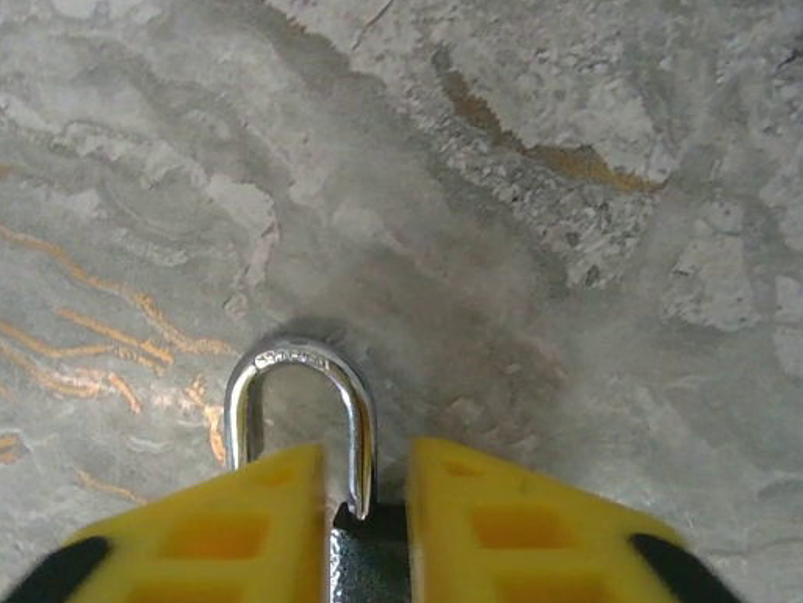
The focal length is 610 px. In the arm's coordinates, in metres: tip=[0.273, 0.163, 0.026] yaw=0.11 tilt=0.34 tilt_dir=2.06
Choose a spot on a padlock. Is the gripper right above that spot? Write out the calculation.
Padlock: pixel (370, 569)
Where the gripper would land: (378, 441)
Gap right in the image ~ -0.001 m
Gap up in the image ~ -0.022 m
Image right, in the arm's axes = (cos(yaw), sin(yaw)) = (cos(0.11), sin(0.11)) = (0.994, 0.110)
Image up, in the arm's axes = (-sin(yaw), cos(yaw)) = (-0.110, 0.994)
Move = gap right * image right + gap up * image up = -0.001 * (0.994, 0.110) + (-0.022) * (-0.110, 0.994) = (0.001, -0.022) m
Target = tip + move = (0.273, 0.163) + (0.001, -0.022) = (0.274, 0.141) m
Length of the move = sqrt(0.001**2 + (-0.022)**2) = 0.022 m
Lined up (within 0.02 m)? 0.022 >= 0.02, so no
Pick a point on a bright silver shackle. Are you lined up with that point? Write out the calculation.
Bright silver shackle: pixel (301, 359)
Where the gripper would land: (378, 441)
Gap right in the image ~ -0.012 m
Gap up in the image ~ 0.014 m
Image right, in the arm's axes = (cos(yaw), sin(yaw)) = (cos(0.11), sin(0.11)) = (0.994, 0.110)
Image up, in the arm's axes = (-sin(yaw), cos(yaw)) = (-0.110, 0.994)
Move = gap right * image right + gap up * image up = -0.012 * (0.994, 0.110) + 0.014 * (-0.110, 0.994) = (-0.013, 0.013) m
Target = tip + move = (0.273, 0.163) + (-0.013, 0.013) = (0.260, 0.176) m
Length of the move = sqrt((-0.013)**2 + 0.013**2) = 0.018 m
Lined up (within 0.02 m)? 0.018 < 0.02, so yes
